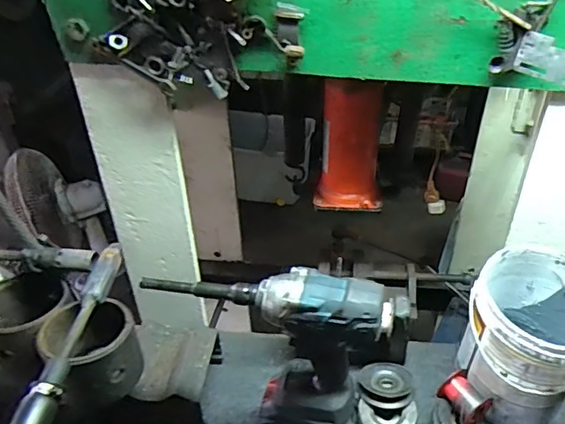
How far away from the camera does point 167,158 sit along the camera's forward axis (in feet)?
2.587

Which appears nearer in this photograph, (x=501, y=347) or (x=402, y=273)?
(x=501, y=347)

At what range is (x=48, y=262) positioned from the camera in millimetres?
600

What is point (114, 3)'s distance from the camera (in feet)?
2.056

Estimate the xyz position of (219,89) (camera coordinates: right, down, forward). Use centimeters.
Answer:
(-7.8, -16.0, 67.3)

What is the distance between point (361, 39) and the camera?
0.625 metres

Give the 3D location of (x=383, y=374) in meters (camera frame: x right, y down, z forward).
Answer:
(0.149, 0.237, 0.712)

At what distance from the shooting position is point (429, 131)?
2.574 metres

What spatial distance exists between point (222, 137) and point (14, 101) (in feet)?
3.950

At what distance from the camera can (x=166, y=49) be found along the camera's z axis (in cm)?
65.6

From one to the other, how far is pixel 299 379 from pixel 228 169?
0.628 metres

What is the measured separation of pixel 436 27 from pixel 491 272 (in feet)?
1.077

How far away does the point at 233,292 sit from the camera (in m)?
0.526

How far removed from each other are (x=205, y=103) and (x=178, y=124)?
0.069 metres

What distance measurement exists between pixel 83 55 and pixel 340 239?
0.919 m

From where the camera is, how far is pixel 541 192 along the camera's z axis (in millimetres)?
729

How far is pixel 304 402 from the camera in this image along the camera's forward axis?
584 mm

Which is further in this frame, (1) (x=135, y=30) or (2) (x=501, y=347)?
(1) (x=135, y=30)

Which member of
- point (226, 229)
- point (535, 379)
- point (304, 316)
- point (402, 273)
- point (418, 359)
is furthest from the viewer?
point (226, 229)

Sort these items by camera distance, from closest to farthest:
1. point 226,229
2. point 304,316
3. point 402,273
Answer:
1. point 304,316
2. point 402,273
3. point 226,229

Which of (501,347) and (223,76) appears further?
(223,76)

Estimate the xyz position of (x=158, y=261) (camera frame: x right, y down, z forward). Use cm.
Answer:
(-21.5, 8.8, 93.3)

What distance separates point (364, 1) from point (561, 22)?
243 mm
